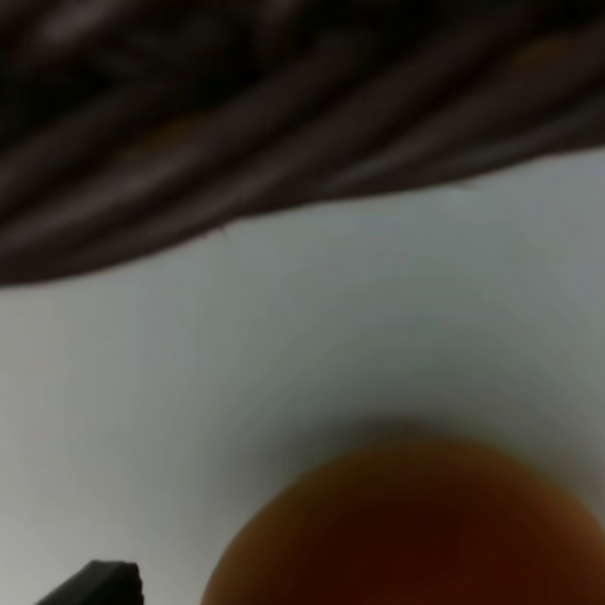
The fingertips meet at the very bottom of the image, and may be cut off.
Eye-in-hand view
### What side-to-side motion aligns the claw with the dark basket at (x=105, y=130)?
Left 4.5 centimetres

### In the eye-in-hand camera, how far vertically is the dark basket from the gripper's approach line?
Up 5.7 centimetres

